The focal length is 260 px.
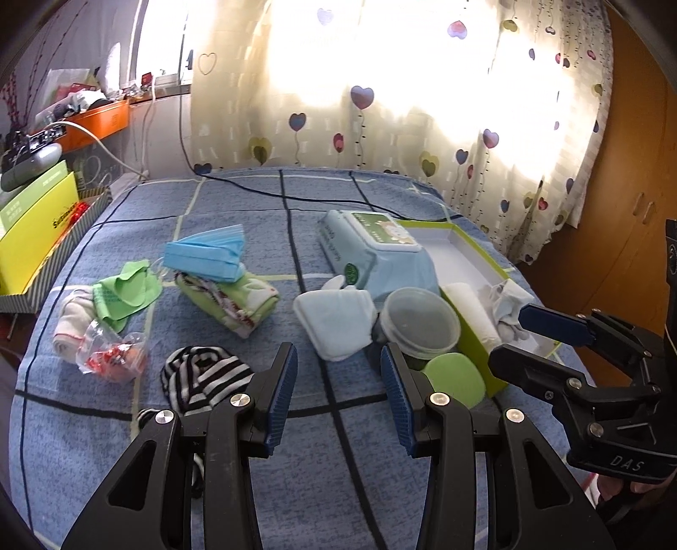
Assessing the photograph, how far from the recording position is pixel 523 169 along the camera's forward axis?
663mm

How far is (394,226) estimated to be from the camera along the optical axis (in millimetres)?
298

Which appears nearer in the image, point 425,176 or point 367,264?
point 367,264

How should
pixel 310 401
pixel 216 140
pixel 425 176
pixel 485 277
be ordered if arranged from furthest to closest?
1. pixel 425 176
2. pixel 216 140
3. pixel 485 277
4. pixel 310 401

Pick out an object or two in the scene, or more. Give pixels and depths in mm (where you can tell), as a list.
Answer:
- green cloth (126,292): 208 mm
- green patterned roll (237,299): 220 mm
- striped sock (202,381): 163 mm
- pale folded cloth (334,317): 214 mm
- white sock (68,321)
- wooden wardrobe (626,190)

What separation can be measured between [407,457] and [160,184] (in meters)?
0.609

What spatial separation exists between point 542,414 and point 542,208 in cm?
87.7

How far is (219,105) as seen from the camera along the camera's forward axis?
40.9 cm

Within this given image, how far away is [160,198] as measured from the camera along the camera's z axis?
1.288 feet

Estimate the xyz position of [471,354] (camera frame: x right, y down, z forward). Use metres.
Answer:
(0.142, 0.074, 0.240)

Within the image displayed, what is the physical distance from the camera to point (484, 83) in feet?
1.630

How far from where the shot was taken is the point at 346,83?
0.498m

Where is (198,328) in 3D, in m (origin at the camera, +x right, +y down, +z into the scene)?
(-0.132, 0.043, 0.222)

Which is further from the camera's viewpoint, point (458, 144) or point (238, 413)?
point (458, 144)

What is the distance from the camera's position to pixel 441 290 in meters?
0.277

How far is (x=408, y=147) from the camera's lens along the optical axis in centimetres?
61.1

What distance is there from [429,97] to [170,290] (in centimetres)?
72.2

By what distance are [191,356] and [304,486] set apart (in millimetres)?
129
